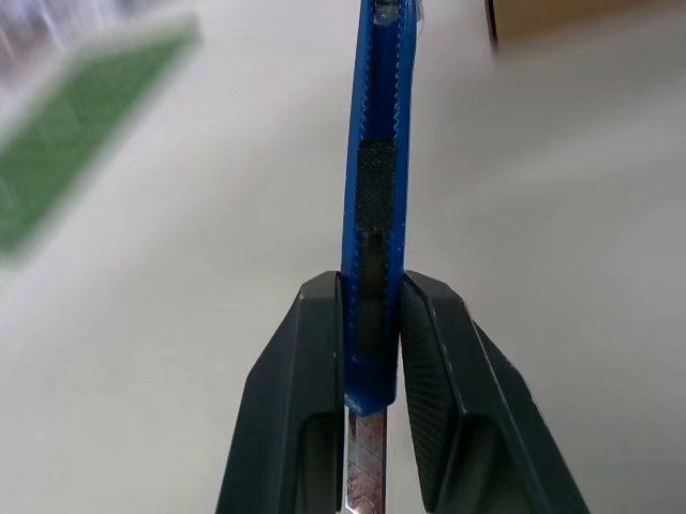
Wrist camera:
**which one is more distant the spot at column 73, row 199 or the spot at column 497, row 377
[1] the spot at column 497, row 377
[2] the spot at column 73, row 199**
2

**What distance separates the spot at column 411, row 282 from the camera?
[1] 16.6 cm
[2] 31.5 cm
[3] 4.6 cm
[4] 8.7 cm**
4

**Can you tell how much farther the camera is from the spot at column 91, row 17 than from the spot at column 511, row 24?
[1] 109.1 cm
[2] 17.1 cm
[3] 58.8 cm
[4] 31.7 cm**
4

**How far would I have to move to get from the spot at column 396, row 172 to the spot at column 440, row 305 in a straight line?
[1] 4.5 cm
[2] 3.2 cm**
2

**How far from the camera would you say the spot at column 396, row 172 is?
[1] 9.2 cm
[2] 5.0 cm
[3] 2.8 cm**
1

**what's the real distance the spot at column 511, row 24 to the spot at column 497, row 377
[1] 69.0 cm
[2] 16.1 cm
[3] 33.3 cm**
2

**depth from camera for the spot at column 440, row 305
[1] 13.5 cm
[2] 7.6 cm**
2

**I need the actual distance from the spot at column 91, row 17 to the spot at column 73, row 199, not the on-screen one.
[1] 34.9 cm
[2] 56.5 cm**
1

